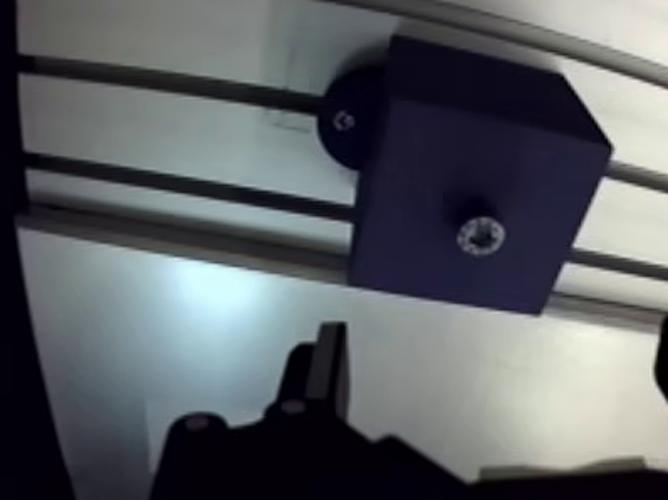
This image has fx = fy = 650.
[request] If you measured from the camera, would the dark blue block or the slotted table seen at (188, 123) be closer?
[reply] the dark blue block
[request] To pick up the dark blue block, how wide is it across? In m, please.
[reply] 0.076 m
